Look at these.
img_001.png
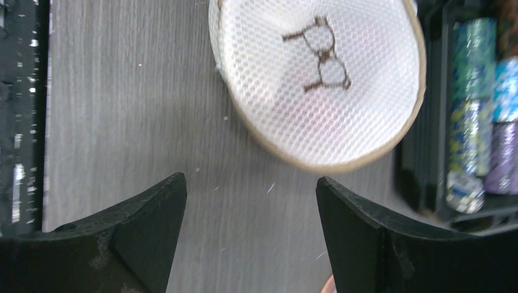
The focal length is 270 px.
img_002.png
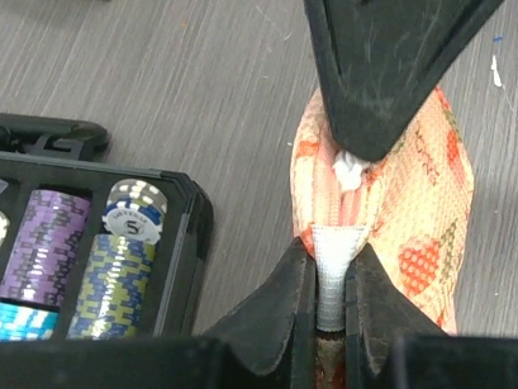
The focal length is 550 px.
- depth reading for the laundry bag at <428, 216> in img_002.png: 16 centimeters
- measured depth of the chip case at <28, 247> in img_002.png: 35 centimeters
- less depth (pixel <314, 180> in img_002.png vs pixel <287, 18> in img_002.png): Pixel <314, 180> in img_002.png
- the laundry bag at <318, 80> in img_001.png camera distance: 18 centimeters
